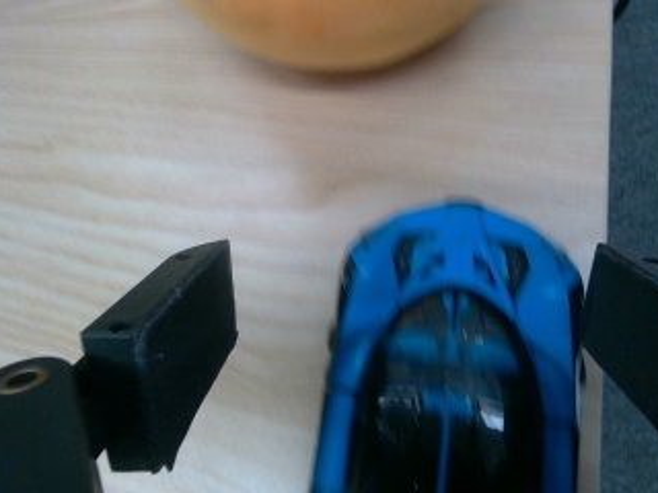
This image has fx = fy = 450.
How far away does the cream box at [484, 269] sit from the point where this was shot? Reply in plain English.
There isn't a cream box in this view.

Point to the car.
[457, 350]

